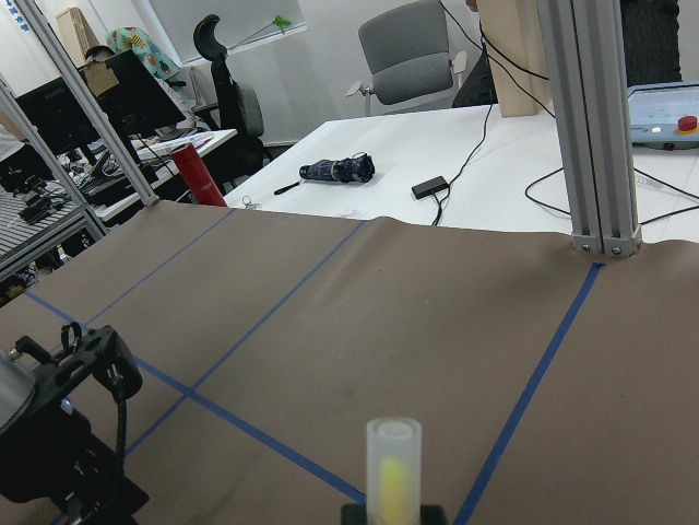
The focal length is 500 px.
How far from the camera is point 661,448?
0.39 meters

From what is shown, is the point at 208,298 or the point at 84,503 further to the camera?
the point at 208,298

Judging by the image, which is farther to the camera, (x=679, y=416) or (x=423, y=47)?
(x=423, y=47)

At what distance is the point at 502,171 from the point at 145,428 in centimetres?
81.6

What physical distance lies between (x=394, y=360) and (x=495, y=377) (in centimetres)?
11.8

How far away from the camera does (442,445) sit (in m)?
0.46

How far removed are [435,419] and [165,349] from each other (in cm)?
46.5

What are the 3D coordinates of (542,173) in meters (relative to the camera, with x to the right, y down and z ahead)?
(0.378, -0.171, 0.989)

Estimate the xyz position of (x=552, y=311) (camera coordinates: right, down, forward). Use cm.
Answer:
(21.9, 5.5, 54.5)

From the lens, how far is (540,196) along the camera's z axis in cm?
92.7

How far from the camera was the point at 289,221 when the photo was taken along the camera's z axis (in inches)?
38.67

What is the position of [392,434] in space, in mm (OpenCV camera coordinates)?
(13, 51, 148)

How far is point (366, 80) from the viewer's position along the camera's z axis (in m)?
2.79

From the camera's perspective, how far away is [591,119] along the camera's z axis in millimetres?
494

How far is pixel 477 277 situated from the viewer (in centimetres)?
63.6

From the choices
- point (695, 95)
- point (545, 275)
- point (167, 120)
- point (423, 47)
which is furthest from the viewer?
point (423, 47)

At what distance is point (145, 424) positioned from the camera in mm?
645

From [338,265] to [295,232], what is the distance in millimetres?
180

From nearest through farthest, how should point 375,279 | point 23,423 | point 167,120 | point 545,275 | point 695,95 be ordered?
point 23,423 → point 545,275 → point 375,279 → point 695,95 → point 167,120

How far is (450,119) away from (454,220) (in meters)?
0.53

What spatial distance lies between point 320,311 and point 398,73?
6.987ft

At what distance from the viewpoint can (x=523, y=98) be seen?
121.0cm
